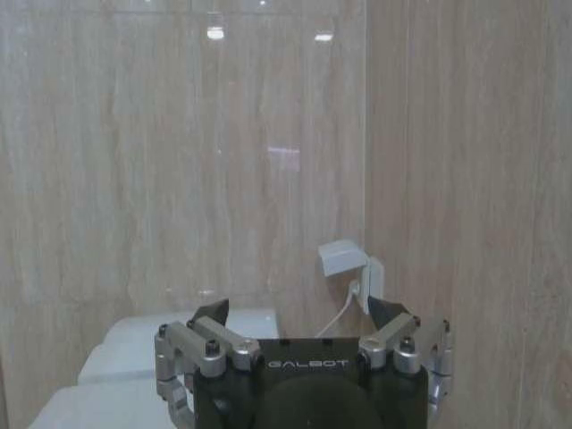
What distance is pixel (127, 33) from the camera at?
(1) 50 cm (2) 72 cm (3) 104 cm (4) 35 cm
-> 2
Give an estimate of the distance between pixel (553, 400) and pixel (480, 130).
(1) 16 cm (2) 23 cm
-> 2
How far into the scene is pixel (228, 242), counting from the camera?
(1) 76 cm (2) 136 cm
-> 1
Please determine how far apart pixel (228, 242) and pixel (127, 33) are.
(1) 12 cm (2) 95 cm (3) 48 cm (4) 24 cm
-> 3
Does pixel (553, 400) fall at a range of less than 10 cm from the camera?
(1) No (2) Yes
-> 1
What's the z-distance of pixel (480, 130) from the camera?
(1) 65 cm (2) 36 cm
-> 2
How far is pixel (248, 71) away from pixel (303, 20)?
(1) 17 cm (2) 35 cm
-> 1
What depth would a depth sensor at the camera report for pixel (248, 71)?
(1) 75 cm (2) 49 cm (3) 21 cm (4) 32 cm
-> 1
